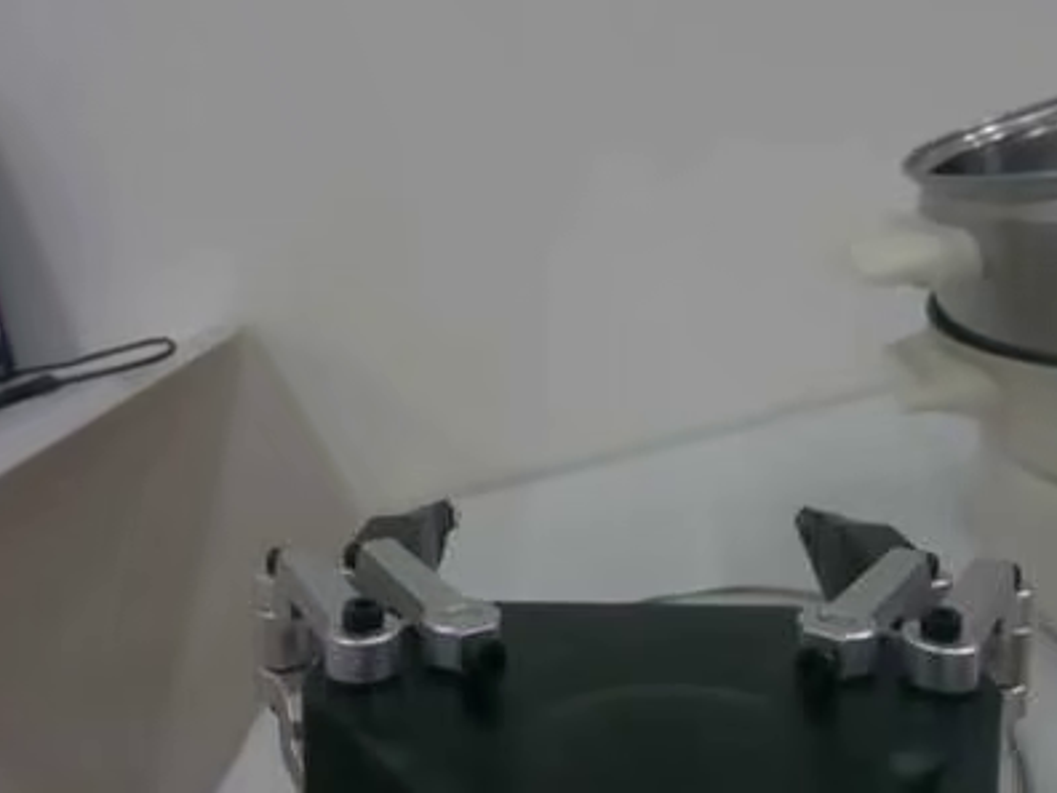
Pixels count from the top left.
A grasp on the handle seen at (x=919, y=252) requires a jaw opening of about 58 millimeters.
From the viewpoint of this photo, the handle seen at (x=919, y=252) is 379 millimeters away.
